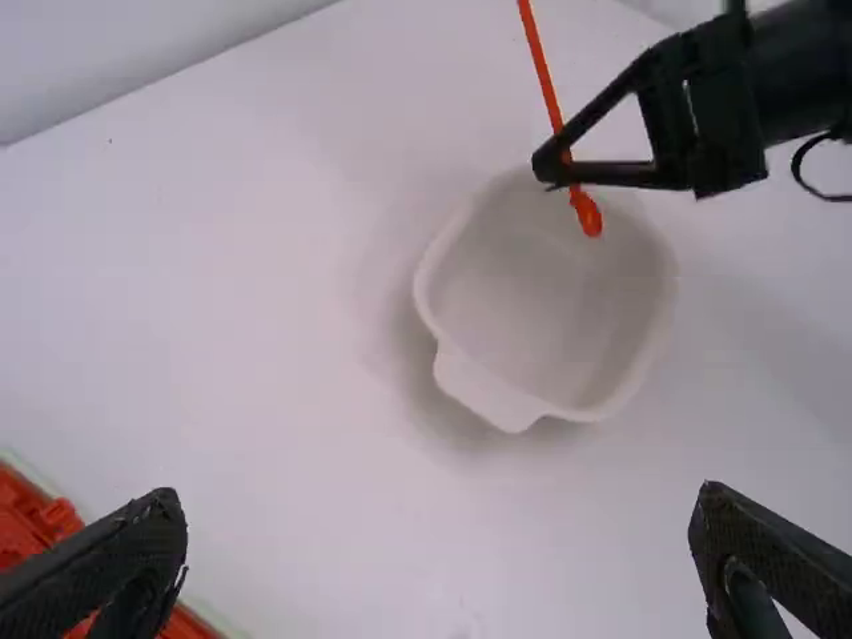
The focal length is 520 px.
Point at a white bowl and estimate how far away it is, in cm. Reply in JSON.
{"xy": [546, 316], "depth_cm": 35.3}
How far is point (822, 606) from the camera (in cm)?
6.4
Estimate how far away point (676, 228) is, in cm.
45.3
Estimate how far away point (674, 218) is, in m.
0.460
